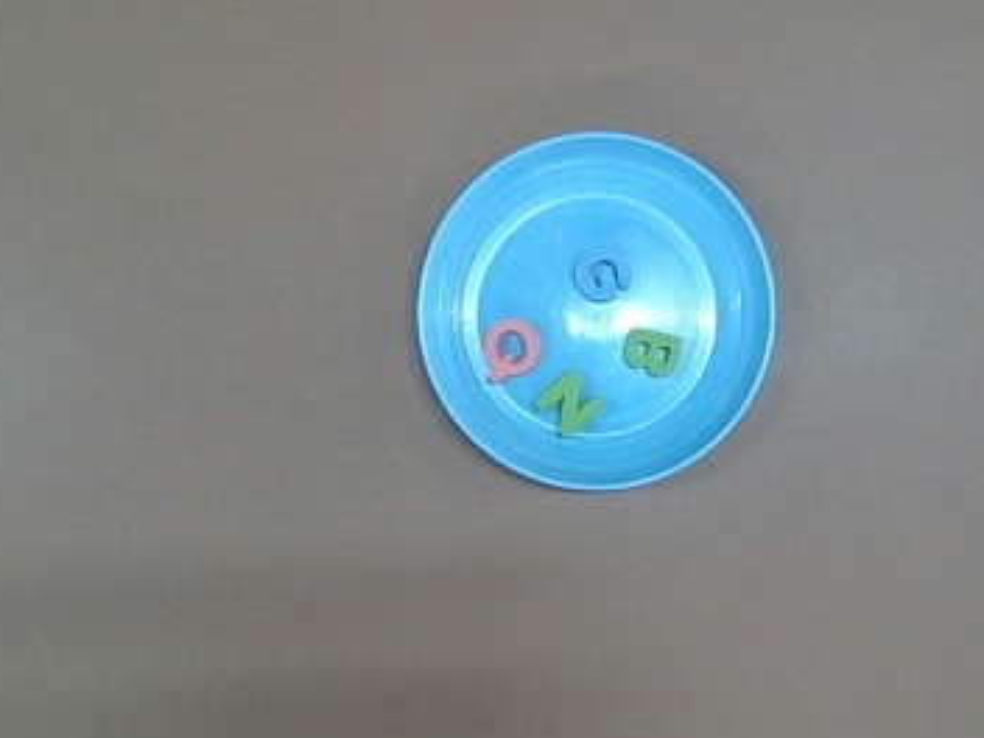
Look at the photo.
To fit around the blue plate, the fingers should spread 20 cm.
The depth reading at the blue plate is 62 cm.
